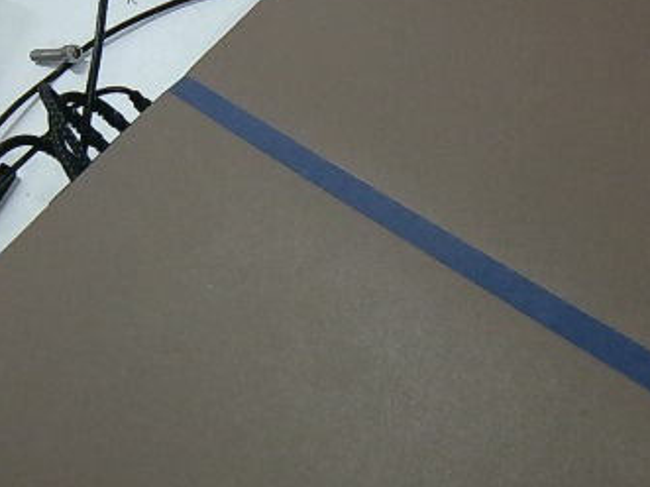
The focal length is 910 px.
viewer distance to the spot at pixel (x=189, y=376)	29.5 centimeters
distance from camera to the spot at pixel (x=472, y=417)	25.2 centimeters
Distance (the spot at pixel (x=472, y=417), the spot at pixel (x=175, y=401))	9.6 centimeters
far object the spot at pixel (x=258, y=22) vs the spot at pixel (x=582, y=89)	The spot at pixel (x=258, y=22)
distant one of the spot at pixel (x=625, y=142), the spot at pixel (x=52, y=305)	The spot at pixel (x=52, y=305)
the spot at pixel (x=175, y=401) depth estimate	29.1 centimeters
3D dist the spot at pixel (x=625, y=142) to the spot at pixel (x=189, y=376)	15.9 centimeters
